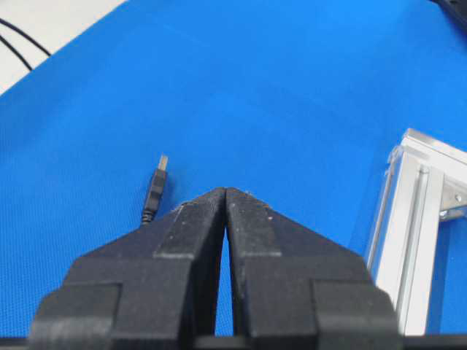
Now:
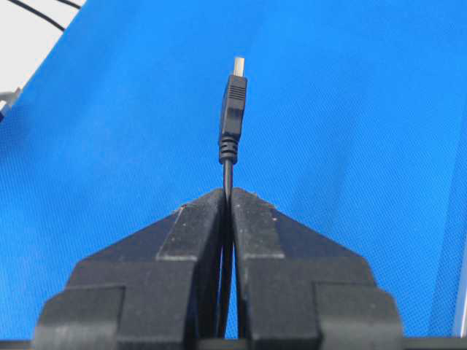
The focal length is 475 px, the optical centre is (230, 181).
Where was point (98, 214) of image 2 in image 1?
[25, 222]
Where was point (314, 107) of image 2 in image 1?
[238, 170]
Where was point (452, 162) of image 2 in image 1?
[345, 232]
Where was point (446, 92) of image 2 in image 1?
[348, 178]
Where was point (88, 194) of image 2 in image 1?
[20, 204]
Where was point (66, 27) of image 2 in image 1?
[33, 68]
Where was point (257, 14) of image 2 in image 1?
[203, 91]
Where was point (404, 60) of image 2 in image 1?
[318, 148]
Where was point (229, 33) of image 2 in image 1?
[176, 101]
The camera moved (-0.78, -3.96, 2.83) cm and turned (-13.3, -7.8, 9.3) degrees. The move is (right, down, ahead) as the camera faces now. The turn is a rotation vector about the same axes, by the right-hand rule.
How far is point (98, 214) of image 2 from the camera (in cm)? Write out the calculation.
Match in image 1: (25, 222)
Lens distortion: small
With the camera's turn undone = (25, 222) rotated by (13.3, 7.8, -9.3) degrees = (98, 138)
Shift in y = 138 − 214 = -76 px
Pixels from centre = 138 − 181 = -43 px
Depth = (focal length × move down − pixels from centre × move ahead) / shift = (475 × (-3.96) − (-43) × 2.83) / (-76) = (-1881 − (-121.69)) / (-76) = -1759.31 / (-76) = 23.1 cm
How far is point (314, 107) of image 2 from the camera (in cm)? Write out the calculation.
Match in image 1: (238, 170)
Lens distortion: small
With the camera's turn undone = (238, 170) rotated by (13.3, 7.8, -9.3) degrees = (293, 50)
Shift in y = 50 − 107 = -57 px
Pixels from centre = 50 − 181 = -131 px
Depth = (focal length × move down − pixels from centre × move ahead) / shift = (475 × (-3.96) − (-131) × 2.83) / (-57) = (-1881 − (-370.73)) / (-57) = -1510.27 / (-57) = 26.5 cm
